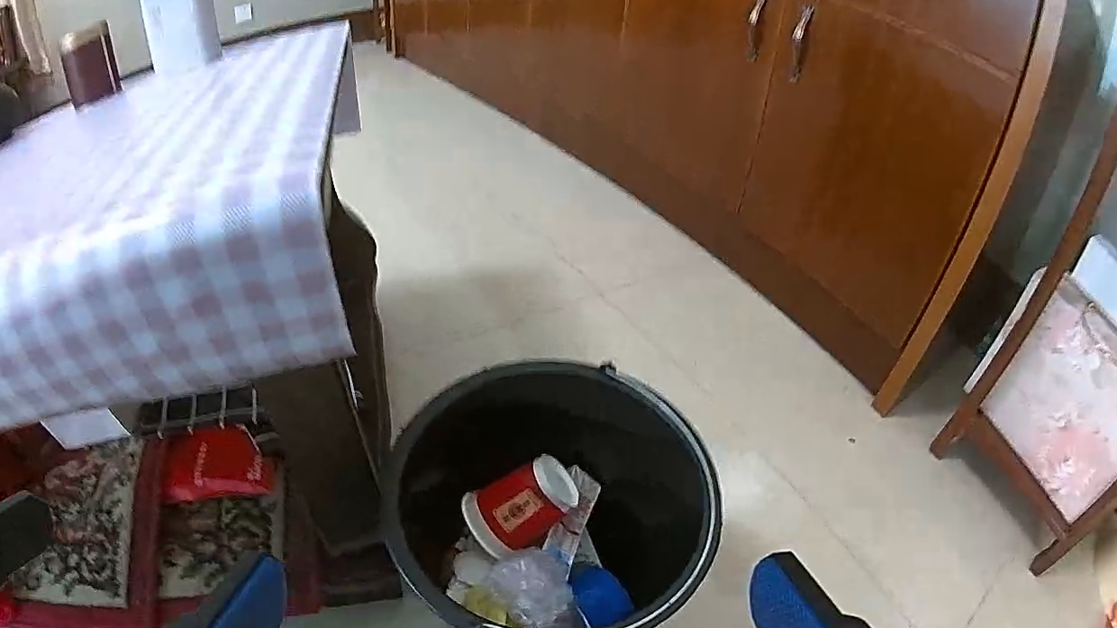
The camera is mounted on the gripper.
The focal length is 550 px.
Tell me the distance between the red paper cup at column 509, row 515 and the black trash bin at column 654, row 528.
=> roughly 13.1 centimetres
is the red paper cup at column 509, row 515 thinner than 10 centimetres across
Return a boolean.
=> true
How long does the red paper cup at column 509, row 515 measure from end to end?
=> roughly 9.6 centimetres
